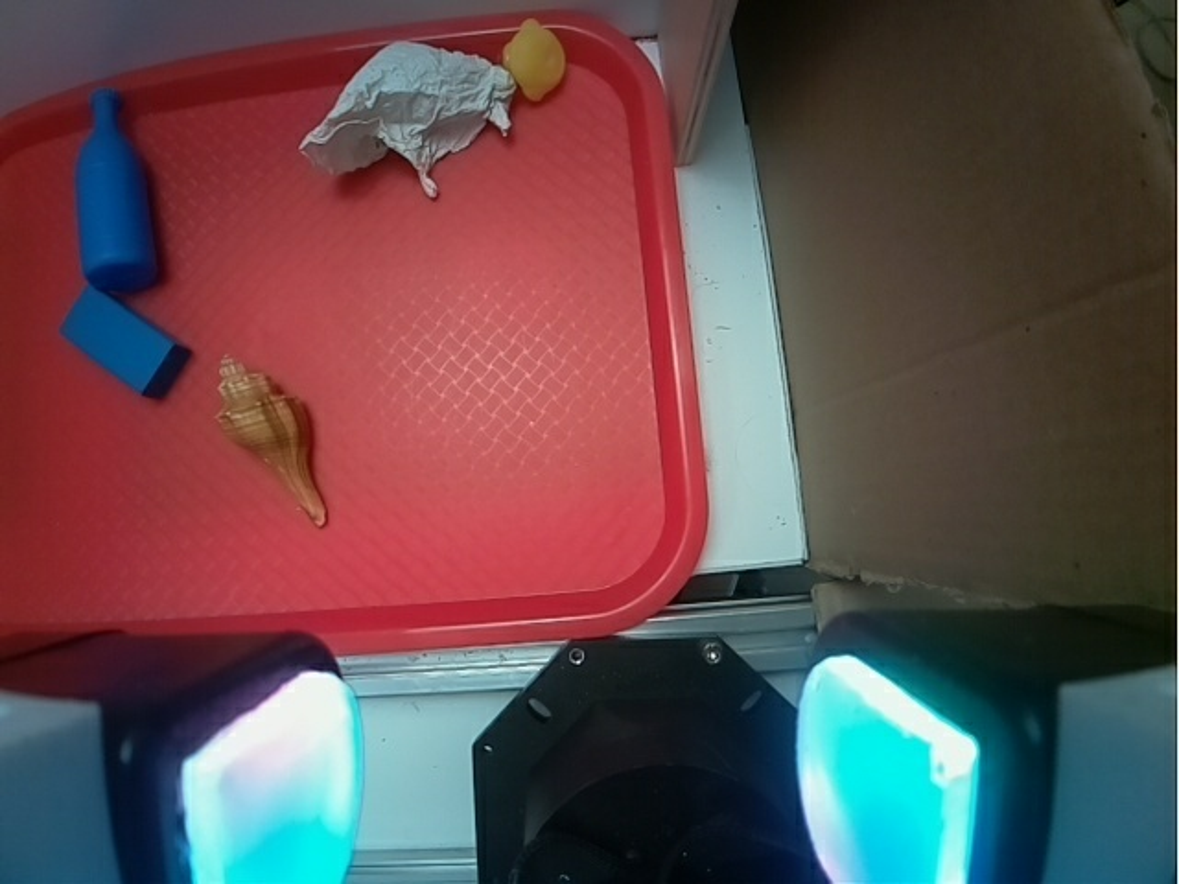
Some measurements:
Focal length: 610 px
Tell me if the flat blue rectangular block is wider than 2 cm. Yes
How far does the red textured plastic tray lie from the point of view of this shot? 29.2 cm
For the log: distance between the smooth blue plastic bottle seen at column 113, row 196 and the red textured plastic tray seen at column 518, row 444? 23.9 cm
